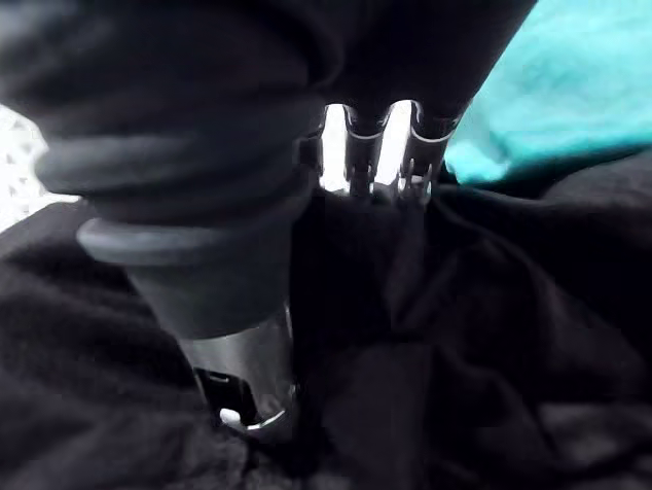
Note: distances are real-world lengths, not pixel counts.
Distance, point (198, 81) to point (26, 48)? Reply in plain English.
Point (198, 81) and point (26, 48) are 0.021 m apart.

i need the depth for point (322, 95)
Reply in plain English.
The distance between the lens and point (322, 95) is 0.063 m.

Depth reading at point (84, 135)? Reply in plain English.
From the look of it, point (84, 135) is 0.047 m from the camera.

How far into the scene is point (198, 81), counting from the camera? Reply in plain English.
Measured from the camera, point (198, 81) is 0.043 m away.

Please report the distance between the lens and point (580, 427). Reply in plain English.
From where the picture was taken, point (580, 427) is about 0.098 m away.

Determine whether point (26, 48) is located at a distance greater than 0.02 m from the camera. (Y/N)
Y

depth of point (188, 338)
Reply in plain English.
Point (188, 338) appears at a camera distance of 0.067 m.

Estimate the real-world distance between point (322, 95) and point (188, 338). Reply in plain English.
Straight-line distance, point (322, 95) to point (188, 338): 0.058 m.

